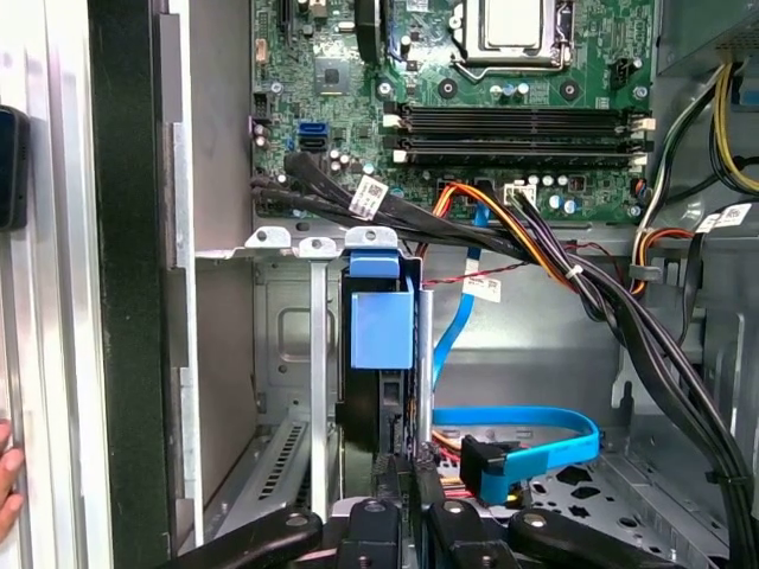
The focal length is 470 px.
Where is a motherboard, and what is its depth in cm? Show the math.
Pixel: (496, 95)
Opposite edges: (253, 111), (649, 111)
Size in the image = 649 - 253 = 396 px
True size ≈ 23.7 cm
Distance = focal length · true size / size in the image = 470 · 23.7 / 396 = 28.1 cm
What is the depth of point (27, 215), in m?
0.314
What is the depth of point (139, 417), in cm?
14.5
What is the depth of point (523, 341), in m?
0.320
